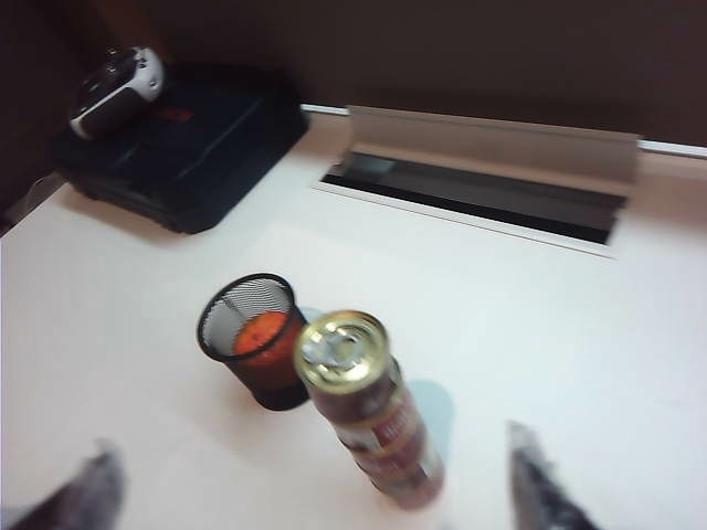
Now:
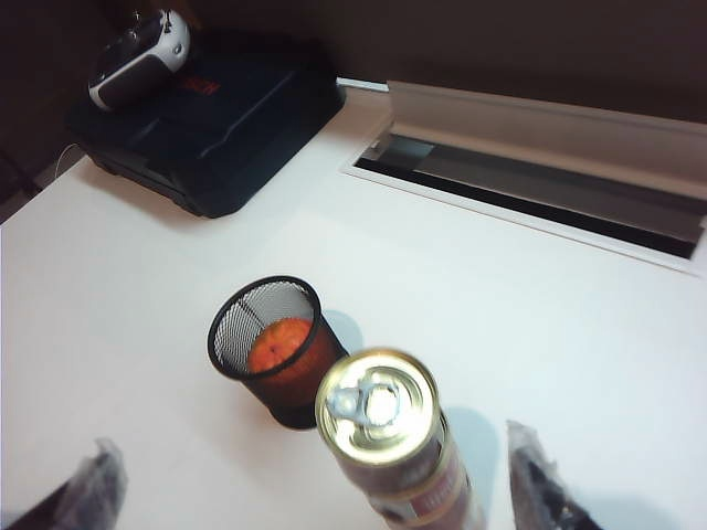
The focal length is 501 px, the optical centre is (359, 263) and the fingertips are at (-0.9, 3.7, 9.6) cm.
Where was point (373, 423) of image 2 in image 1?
[339, 364]
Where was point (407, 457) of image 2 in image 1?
[365, 385]
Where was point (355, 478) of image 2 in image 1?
[325, 410]
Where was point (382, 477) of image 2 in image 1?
[348, 406]
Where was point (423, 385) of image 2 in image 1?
[377, 335]
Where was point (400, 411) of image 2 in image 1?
[360, 354]
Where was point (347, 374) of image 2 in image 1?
[317, 331]
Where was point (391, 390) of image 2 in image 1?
[352, 340]
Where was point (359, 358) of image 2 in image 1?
[325, 319]
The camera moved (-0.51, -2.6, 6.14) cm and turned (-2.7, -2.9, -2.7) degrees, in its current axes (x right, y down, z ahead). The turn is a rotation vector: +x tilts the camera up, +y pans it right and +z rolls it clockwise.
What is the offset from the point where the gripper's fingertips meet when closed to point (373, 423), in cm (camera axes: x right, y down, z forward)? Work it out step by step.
In image 1: (339, 364)
Lens distortion: small
Corrected for the turn = (339, 364) rotated by (2.7, 2.9, 2.7) degrees = (360, 339)
Parallax in y = 339 - 423 = -84 px
Pixels from centre = 339 - 263 = 76 px
Depth = (focal length * move down - pixels from centre * move ahead) / parallax = (501 * (-2.6) - 76 * 6.14) / (-84) = (-1302.6 - 466.64) / (-84) = -1769.24 / (-84) = 21.1 cm
Right of the camera = (x - centre x) * depth / focal length = (373 - 359) * 21.1 / 501 = 0.6 cm
Down from the camera = (y - centre y) * depth / focal length = (423 - 263) * 21.1 / 501 = 6.7 cm
From the fingertips = (right, down, depth) - fingertips = (0.6, 6.7, 21.1) - (-0.9, 3.7, 9.6) = (1.5, 3.0, 11.5) cm
Between the fingers? no
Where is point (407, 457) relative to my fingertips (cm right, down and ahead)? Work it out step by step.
In image 1: (365, 385)
Lens distortion: small
Corrected for the turn = (365, 385) rotated by (2.7, 2.9, 2.7) degrees = (385, 361)
Parallax in y = 361 - 457 = -96 px
Pixels from centre = 361 - 263 = 98 px
Depth = (focal length * move down - pixels from centre * move ahead) / parallax = (501 * (-2.6) - 98 * 6.14) / (-96) = (-1302.6 - 601.72) / (-96) = -1904.32 / (-96) = 19.8 cm
Right of the camera = (x - centre x) * depth / focal length = (407 - 359) * 19.8 / 501 = 1.9 cm
Down from the camera = (y - centre y) * depth / focal length = (457 - 263) * 19.8 / 501 = 7.7 cm
From the fingertips = (right, down, depth) - fingertips = (1.9, 7.7, 19.8) - (-0.9, 3.7, 9.6) = (2.8, 4.0, 10.2) cm
Between the fingers? no
